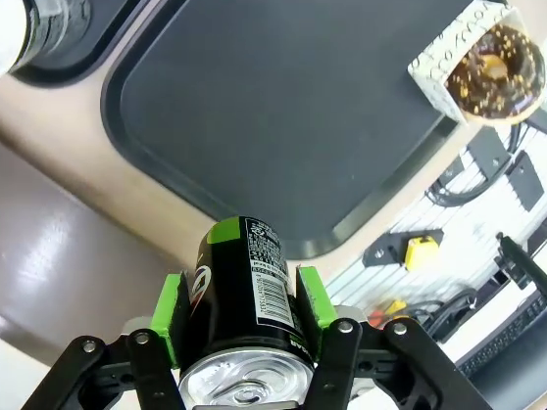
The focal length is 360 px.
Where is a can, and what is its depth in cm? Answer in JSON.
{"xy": [246, 356], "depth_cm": 10.5}
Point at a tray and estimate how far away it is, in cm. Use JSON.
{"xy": [266, 97], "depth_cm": 27.7}
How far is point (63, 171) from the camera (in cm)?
29.2
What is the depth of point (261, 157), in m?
0.30
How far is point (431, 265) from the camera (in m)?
0.60
